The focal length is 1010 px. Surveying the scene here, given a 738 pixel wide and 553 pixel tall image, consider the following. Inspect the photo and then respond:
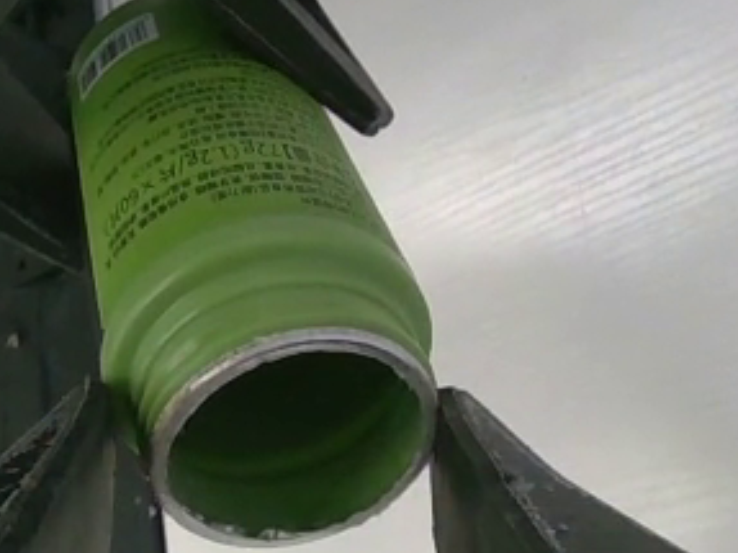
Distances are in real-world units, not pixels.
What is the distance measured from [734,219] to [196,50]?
225mm

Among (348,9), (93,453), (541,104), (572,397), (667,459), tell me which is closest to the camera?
(93,453)

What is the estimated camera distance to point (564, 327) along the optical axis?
0.360 meters

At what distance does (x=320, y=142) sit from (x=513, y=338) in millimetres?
222

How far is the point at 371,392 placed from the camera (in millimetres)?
150

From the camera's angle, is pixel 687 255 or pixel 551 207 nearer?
pixel 687 255

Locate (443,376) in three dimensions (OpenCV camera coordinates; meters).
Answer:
(0.027, 0.037, 0.380)

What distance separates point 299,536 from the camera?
0.481 ft

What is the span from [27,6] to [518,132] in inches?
11.94

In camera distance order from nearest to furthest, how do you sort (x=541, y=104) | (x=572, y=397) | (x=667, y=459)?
(x=667, y=459)
(x=572, y=397)
(x=541, y=104)

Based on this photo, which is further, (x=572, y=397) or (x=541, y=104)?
(x=541, y=104)

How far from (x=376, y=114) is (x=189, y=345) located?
7.6cm

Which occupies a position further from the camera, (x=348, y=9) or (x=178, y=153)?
(x=348, y=9)

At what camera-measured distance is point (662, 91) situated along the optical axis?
1.192 ft

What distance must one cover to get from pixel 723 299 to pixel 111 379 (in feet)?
0.812

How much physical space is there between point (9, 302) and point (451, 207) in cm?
25.3

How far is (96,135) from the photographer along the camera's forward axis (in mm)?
170

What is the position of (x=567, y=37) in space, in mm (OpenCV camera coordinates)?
(75, -91, 389)

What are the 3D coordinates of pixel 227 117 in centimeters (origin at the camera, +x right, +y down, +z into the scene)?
(-2.2, -2.5, 15.6)

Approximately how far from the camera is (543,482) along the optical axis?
0.107 metres

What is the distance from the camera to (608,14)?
1.254 feet

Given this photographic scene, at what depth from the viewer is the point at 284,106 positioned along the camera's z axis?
164 mm

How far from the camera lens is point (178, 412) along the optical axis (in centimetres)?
12.6
